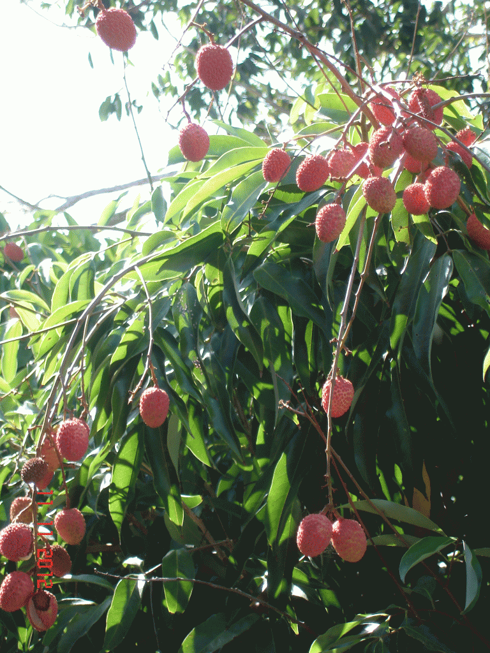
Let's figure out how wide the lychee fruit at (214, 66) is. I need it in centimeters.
3.4 cm
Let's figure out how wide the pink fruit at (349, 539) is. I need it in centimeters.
3.5 cm
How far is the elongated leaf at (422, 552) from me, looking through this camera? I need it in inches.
26.2 in
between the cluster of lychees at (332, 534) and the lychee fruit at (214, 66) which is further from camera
the lychee fruit
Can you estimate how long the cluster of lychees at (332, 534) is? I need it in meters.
0.055 m
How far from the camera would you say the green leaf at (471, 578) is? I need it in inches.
24.3 in
